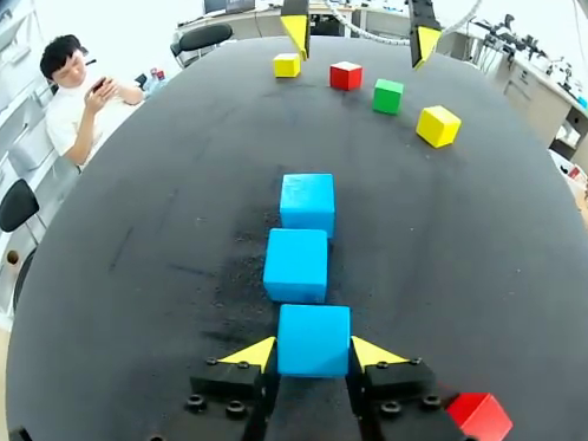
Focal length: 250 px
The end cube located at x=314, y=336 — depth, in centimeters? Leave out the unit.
10.0
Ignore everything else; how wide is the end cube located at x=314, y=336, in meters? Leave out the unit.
0.032
